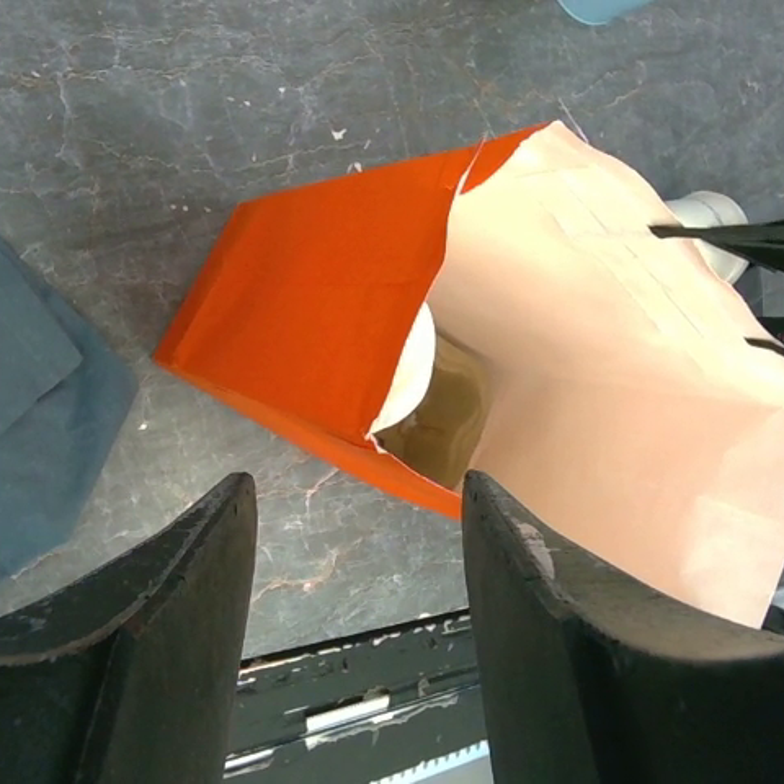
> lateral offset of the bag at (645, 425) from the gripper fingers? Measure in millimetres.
right: 150 mm
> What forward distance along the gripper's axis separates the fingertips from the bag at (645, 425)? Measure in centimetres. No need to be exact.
14 cm
